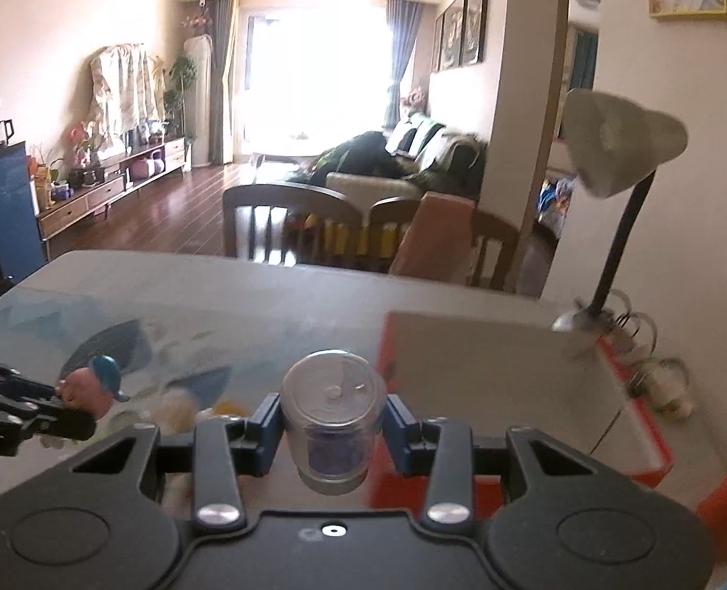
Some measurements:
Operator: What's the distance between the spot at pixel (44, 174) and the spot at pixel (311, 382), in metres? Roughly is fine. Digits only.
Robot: 3.04
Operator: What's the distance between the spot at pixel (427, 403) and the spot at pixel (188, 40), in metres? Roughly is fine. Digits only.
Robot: 5.09
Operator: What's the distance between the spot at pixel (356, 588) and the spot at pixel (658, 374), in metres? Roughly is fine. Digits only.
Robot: 0.71
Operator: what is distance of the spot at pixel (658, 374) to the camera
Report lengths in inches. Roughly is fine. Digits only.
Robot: 21
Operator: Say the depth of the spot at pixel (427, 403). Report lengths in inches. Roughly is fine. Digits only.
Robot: 18
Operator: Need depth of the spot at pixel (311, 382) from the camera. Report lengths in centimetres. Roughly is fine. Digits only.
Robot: 13
